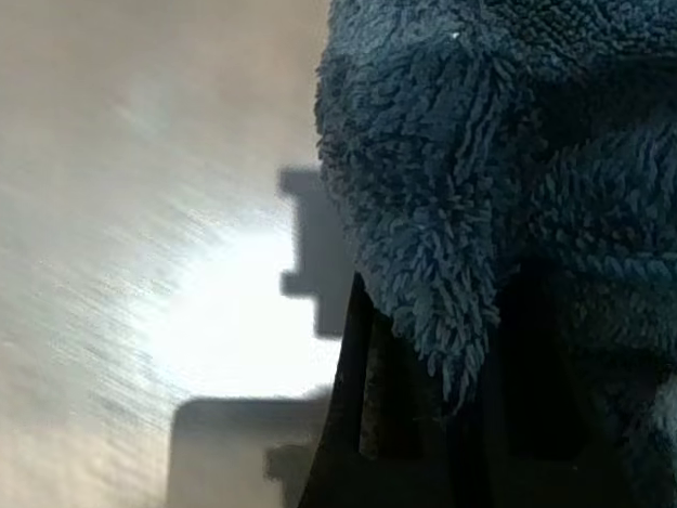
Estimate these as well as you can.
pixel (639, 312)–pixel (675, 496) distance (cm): 3.3
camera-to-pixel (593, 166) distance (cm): 12.7
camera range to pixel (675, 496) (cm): 11.8
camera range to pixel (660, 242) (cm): 12.6
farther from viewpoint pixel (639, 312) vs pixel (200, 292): pixel (200, 292)
